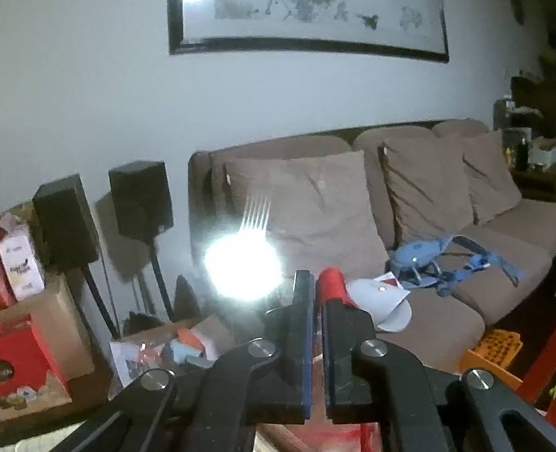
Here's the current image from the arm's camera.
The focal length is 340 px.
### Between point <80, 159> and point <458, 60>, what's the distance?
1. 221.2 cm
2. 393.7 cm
1.

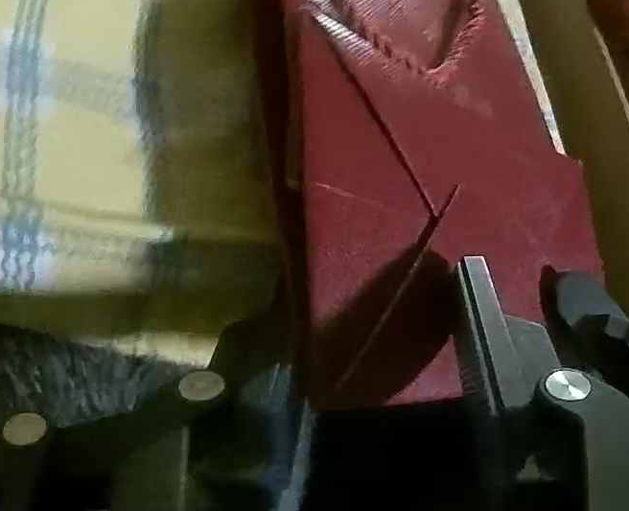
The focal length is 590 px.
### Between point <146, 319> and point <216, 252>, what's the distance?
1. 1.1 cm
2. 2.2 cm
2.

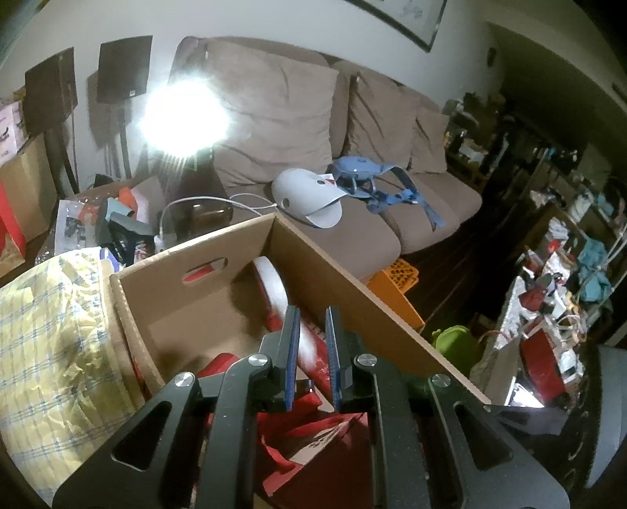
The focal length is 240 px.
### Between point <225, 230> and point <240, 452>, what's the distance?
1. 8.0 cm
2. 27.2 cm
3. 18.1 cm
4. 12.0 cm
2.

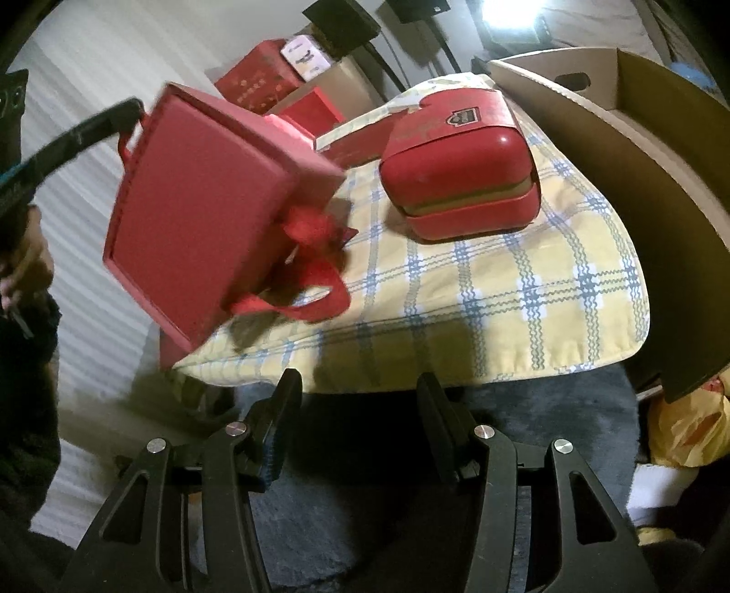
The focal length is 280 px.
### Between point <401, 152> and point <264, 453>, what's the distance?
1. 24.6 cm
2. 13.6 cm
2.

